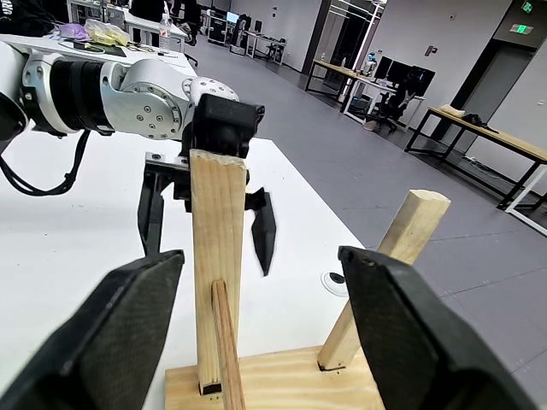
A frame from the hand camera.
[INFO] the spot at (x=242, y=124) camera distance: 19 cm
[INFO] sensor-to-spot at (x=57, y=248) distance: 36 cm
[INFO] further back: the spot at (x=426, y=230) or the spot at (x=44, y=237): the spot at (x=44, y=237)
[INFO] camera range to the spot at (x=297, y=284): 41 cm
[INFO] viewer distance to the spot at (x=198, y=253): 18 cm
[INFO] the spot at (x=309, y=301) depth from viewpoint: 39 cm
